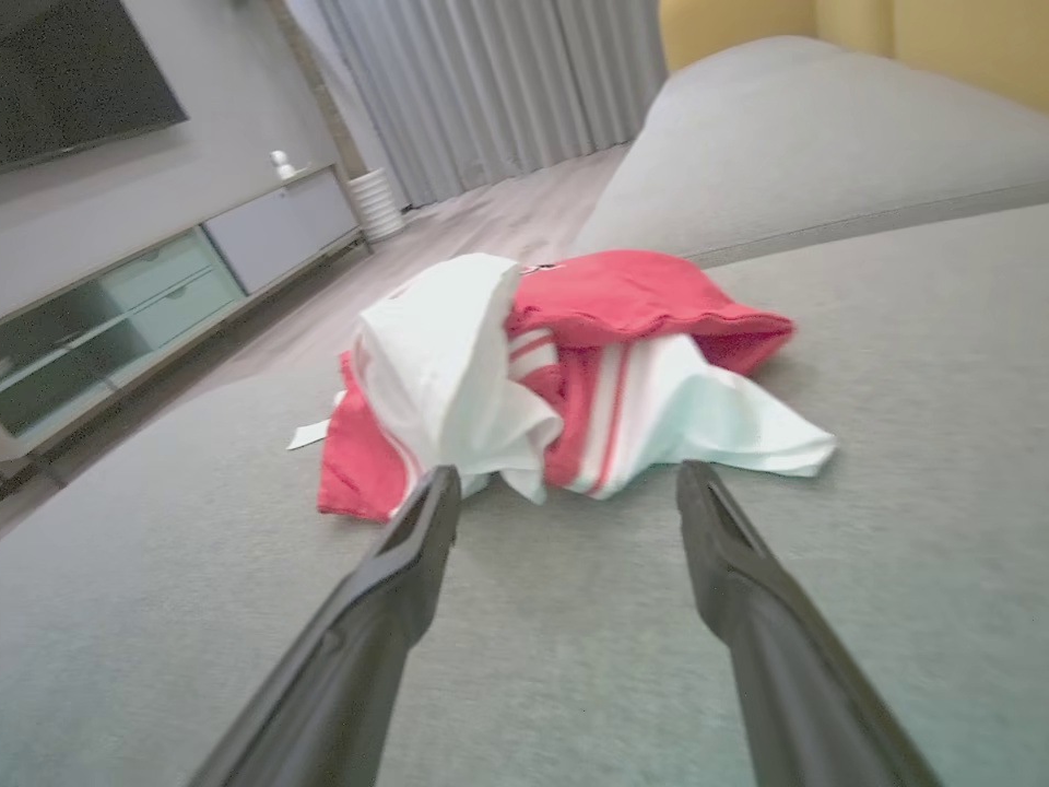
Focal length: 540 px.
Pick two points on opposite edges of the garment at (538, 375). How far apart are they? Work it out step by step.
Physical size ≈ 20.3 cm
Endpoints: (344, 396), (773, 351)
Apparent size = √((773 - 344)² + (396 - 351)²) = 431 px
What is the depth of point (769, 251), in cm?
51.8
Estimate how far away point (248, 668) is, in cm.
21.2
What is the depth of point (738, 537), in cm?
8.9
